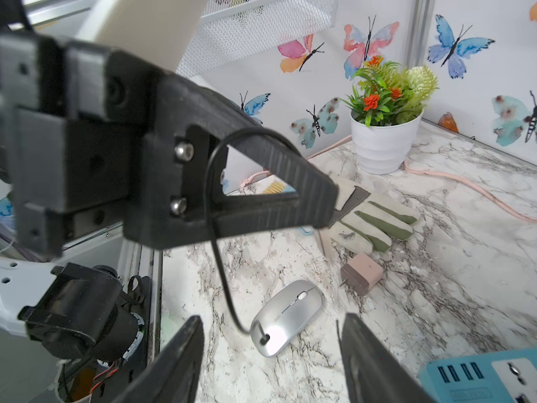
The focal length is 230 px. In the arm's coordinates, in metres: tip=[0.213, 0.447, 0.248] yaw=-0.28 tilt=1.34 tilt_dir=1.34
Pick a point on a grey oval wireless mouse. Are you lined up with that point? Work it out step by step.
Grey oval wireless mouse: at (292, 307)
Where the gripper would land if lowered vertically: below the image
Error right in the image ≈ -0.009 m
Error up in the image ≈ 0.111 m
Image right, in the arm's axes = (cos(yaw), sin(yaw)) = (cos(-0.28), sin(-0.28)) = (0.961, -0.276)
Image up, in the arm's axes = (-sin(yaw), cos(yaw)) = (0.276, 0.961)
Move = error right × image right + error up × image up = -0.009 × (0.961, -0.276) + 0.111 × (0.276, 0.961) = (0.022, 0.109) m
New position = tip + move = (0.213, 0.447) + (0.022, 0.109) = (0.235, 0.556) m
Distance to move = √(0.022² + 0.109²) = 0.111 m
Lined up (within 0.02 m)? 0.111 ≥ 0.02, so no
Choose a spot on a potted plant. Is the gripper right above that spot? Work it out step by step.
Potted plant: at (386, 101)
Where the gripper would land if lowered vertically: below the image
Error right in the image ≈ 0.192 m
Error up in the image ≈ 0.361 m
Image right, in the arm's axes = (cos(yaw), sin(yaw)) = (cos(-0.28), sin(-0.28)) = (0.961, -0.276)
Image up, in the arm's axes = (-sin(yaw), cos(yaw)) = (0.276, 0.961)
Move = error right × image right + error up × image up = 0.192 × (0.961, -0.276) + 0.361 × (0.276, 0.961) = (0.284, 0.294) m
New position = tip + move = (0.213, 0.447) + (0.284, 0.294) = (0.497, 0.741) m
Distance to move = √(0.284² + 0.294²) = 0.409 m
Lined up (within 0.02 m)? 0.409 ≥ 0.02, so no
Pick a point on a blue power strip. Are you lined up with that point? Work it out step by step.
Blue power strip: at (496, 376)
Where the gripper would land if lowered vertically: below the image
Error right in the image ≈ 0.185 m
Error up in the image ≈ 0.026 m
Image right, in the arm's axes = (cos(yaw), sin(yaw)) = (cos(-0.28), sin(-0.28)) = (0.961, -0.276)
Image up, in the arm's axes = (-sin(yaw), cos(yaw)) = (0.276, 0.961)
Move = error right × image right + error up × image up = 0.185 × (0.961, -0.276) + 0.026 × (0.276, 0.961) = (0.185, -0.026) m
New position = tip + move = (0.213, 0.447) + (0.185, -0.026) = (0.398, 0.421) m
Distance to move = √(0.185² + (-0.026)²) = 0.187 m
Lined up (within 0.02 m)? 0.187 ≥ 0.02, so no
